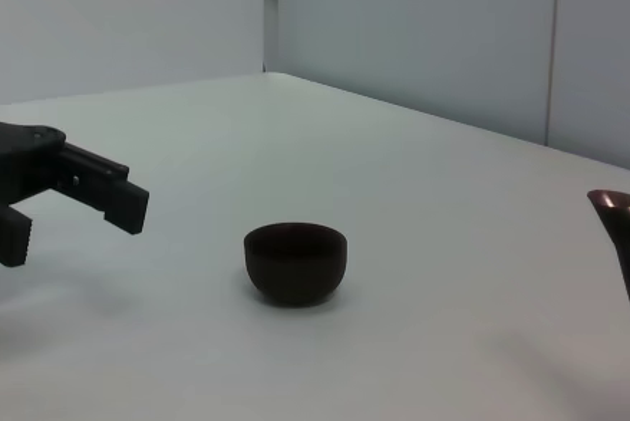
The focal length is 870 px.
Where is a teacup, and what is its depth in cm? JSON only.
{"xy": [296, 263], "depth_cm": 40.9}
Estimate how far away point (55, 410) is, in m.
0.34
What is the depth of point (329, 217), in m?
0.54
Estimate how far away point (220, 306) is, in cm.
42.7
